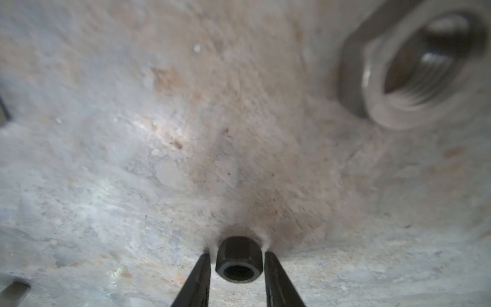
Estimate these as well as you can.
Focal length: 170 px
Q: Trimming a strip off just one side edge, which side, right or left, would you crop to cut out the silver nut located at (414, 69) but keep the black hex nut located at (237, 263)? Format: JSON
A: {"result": "right"}
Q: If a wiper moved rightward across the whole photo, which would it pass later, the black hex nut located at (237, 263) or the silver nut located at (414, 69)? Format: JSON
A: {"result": "the silver nut"}
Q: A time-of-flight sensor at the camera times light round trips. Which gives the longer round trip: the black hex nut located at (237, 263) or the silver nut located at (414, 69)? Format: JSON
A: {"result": "the black hex nut"}
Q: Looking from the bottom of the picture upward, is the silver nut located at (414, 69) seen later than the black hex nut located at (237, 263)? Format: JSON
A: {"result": "yes"}
